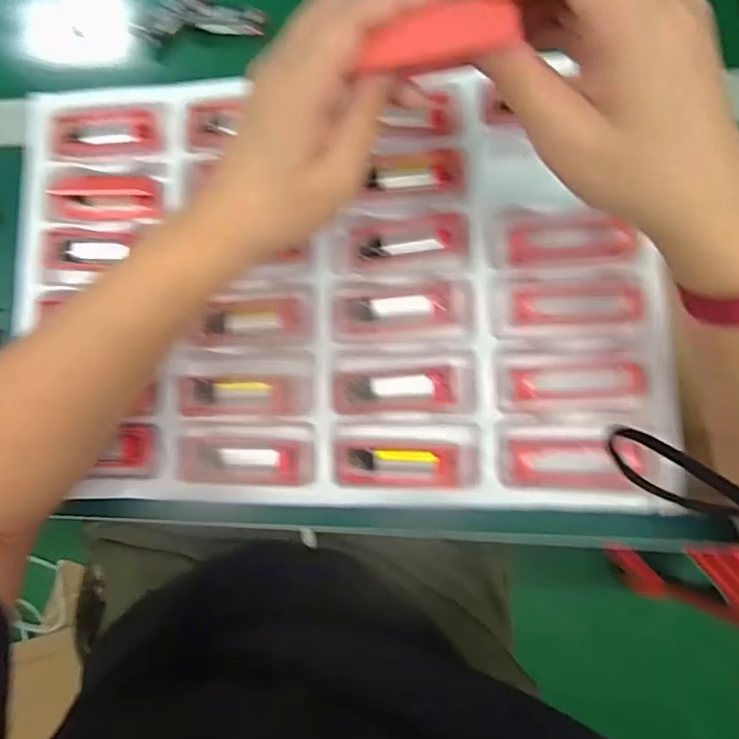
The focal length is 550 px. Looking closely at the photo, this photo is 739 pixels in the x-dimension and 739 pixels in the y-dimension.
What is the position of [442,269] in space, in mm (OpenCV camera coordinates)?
(52, -73, 391)

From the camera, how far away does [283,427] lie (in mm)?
387

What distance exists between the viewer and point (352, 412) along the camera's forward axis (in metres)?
0.378

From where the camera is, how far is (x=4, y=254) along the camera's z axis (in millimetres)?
411

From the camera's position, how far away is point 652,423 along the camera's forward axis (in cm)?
38.0

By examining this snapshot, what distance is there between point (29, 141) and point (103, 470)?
0.261 m

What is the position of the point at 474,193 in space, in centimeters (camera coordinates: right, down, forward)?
(7.5, -12.7, 38.9)

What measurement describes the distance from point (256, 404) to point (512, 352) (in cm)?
18.2

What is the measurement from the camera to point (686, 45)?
20.5cm

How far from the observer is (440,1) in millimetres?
228

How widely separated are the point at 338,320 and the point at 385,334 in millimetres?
36

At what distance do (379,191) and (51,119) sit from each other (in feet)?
0.866

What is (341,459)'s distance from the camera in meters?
0.380

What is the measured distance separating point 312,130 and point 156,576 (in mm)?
422

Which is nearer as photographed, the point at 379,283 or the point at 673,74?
the point at 673,74

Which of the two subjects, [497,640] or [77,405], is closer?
[77,405]

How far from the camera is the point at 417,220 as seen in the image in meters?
0.387

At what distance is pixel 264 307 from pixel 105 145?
0.608 feet

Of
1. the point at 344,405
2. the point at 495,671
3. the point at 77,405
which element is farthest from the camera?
the point at 495,671

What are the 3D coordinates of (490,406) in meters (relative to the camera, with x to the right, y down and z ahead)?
(0.080, 0.023, 0.379)

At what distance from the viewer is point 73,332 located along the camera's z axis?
0.270 meters

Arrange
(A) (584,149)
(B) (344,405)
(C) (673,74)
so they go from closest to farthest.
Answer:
(C) (673,74), (A) (584,149), (B) (344,405)

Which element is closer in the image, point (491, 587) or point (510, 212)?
point (510, 212)
